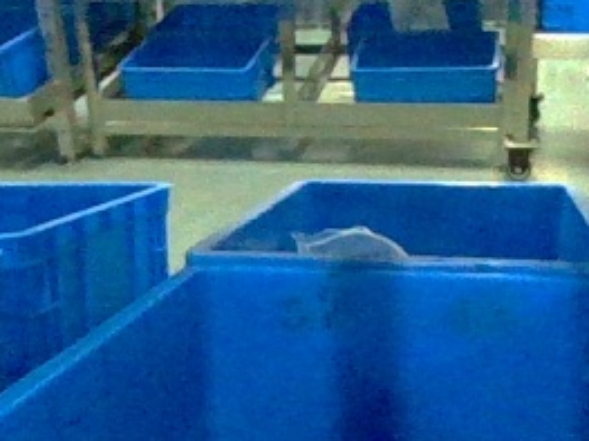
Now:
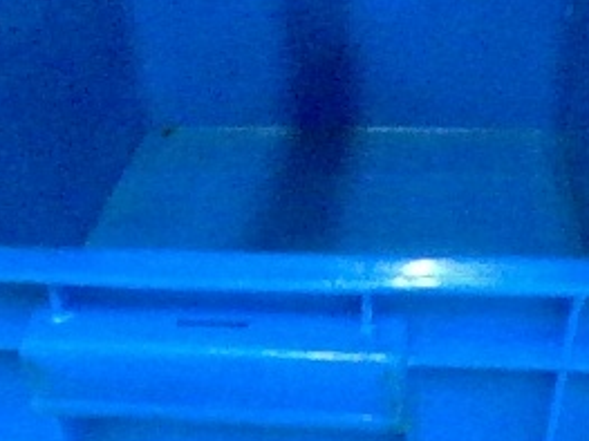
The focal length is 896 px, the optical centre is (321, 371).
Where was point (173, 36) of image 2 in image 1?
[242, 376]
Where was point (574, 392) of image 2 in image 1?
out of view
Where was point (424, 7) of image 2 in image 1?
[460, 365]
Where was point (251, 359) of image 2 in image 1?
out of view
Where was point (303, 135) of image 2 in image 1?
out of view
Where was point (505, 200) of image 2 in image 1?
out of view
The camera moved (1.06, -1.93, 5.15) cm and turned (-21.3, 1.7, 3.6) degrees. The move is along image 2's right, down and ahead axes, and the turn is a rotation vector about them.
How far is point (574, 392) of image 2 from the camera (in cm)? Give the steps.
Same point in image 1: out of view, so can't triangulate
Depth by eye ≈ 24.8 cm
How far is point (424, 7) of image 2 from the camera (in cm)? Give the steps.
Same point in image 1: (460, 365)
Lens distortion: small
Corrected for the turn = (460, 365) rotated by (21.3, -1.7, -3.6) degrees = (431, 7)
Shift in x = 431 - 424 = 7 px, too small to triangulate
Depth by eye ≈ 58.4 cm
